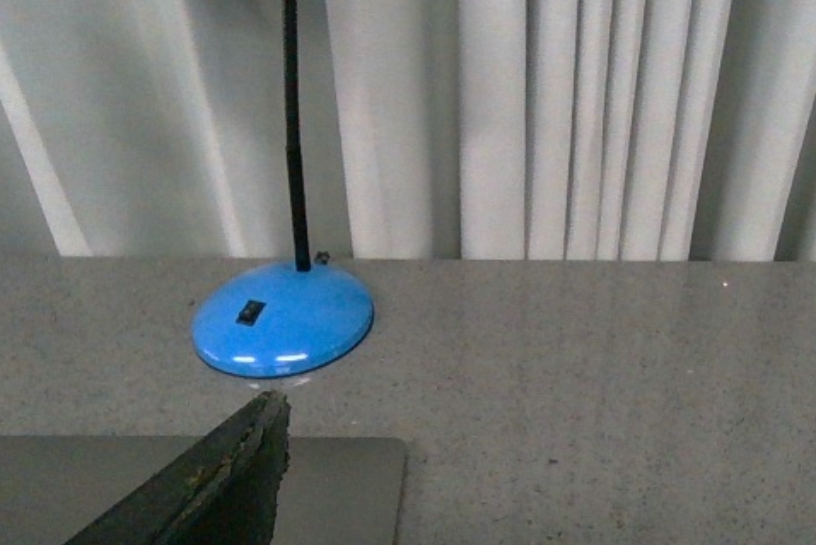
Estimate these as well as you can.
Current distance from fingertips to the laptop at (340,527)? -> 12 in.
